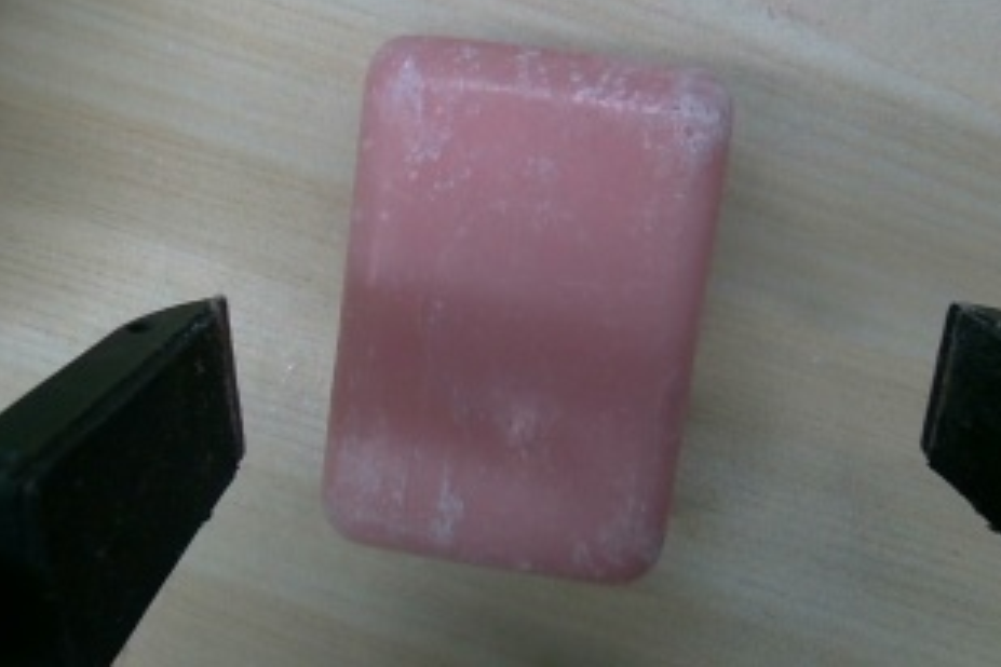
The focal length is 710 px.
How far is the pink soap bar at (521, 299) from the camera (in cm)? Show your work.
True size ≈ 7.4 cm
Opposite edges: (484, 561), (556, 54)
Apparent size = √((556 - 484)² + (561 - 54)²) = 512 px
Depth = focal length · true size / apparent size = 710 · 7.4 / 512 = 10.3 cm
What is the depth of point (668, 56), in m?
0.124
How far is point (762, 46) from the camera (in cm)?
12.2
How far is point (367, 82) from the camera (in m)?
0.101
